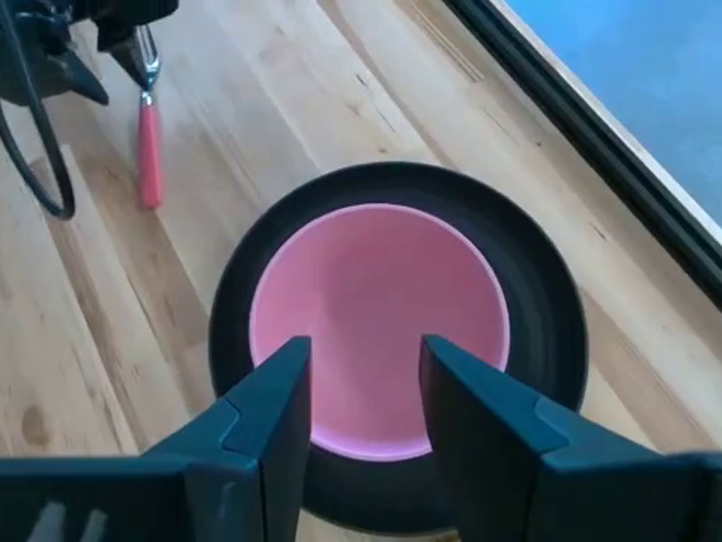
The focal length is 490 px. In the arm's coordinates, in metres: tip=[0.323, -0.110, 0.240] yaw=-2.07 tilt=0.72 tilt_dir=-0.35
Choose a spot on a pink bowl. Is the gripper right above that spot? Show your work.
Pink bowl: pixel (378, 279)
Spot straight below the gripper: (382, 420)
Offset right in the picture ~ 0.000 m
Offset up in the picture ~ 0.096 m
Picture right, in the arm's axes = (cos(yaw), sin(yaw)) = (cos(-2.07), sin(-2.07)) = (-0.479, -0.878)
Picture up, in the arm's axes = (-sin(yaw), cos(yaw)) = (0.878, -0.479)
Move = offset right * picture right + offset up * picture up = 0.000 * (-0.479, -0.878) + 0.096 * (0.878, -0.479) = (0.084, -0.046) m
Target = tip + move = (0.323, -0.110) + (0.084, -0.046) = (0.407, -0.156) m
Length of the move = sqrt(0.084**2 + (-0.046)**2) = 0.096 m
Lined up (within 0.02 m)? 0.096 >= 0.02, so no
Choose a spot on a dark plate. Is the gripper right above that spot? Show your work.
Dark plate: pixel (378, 497)
Spot straight below the gripper: (382, 420)
Offset right in the picture ~ -0.005 m
Offset up in the picture ~ -0.048 m
Picture right, in the arm's axes = (cos(yaw), sin(yaw)) = (cos(-2.07), sin(-2.07)) = (-0.479, -0.878)
Picture up, in the arm's axes = (-sin(yaw), cos(yaw)) = (0.878, -0.479)
Move = offset right * picture right + offset up * picture up = -0.005 * (-0.479, -0.878) + (-0.048) * (0.878, -0.479) = (-0.040, 0.027) m
Target = tip + move = (0.323, -0.110) + (-0.040, 0.027) = (0.283, -0.083) m
Length of the move = sqrt((-0.040)**2 + 0.027**2) = 0.048 m
Lined up (within 0.02 m)? 0.048 >= 0.02, so no
